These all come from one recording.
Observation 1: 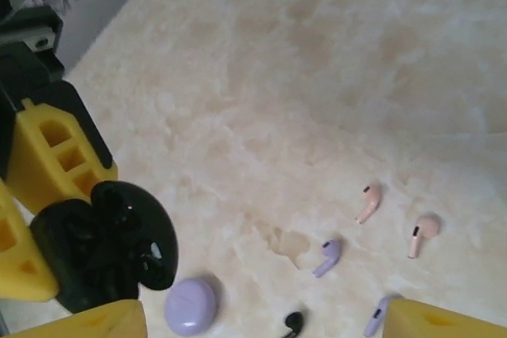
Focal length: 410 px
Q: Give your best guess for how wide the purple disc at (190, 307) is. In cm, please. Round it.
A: approx. 5 centimetres
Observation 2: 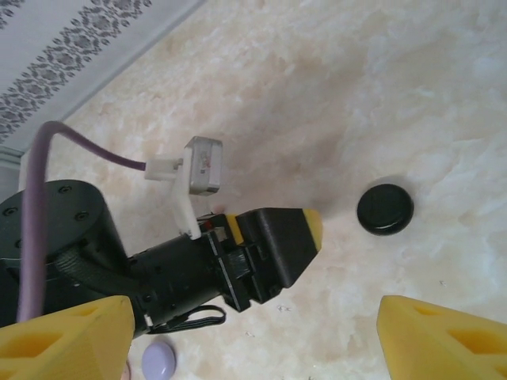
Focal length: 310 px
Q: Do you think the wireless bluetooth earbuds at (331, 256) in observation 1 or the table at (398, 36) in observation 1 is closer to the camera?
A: the wireless bluetooth earbuds
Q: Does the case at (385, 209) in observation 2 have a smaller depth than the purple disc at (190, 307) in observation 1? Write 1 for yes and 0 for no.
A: 1
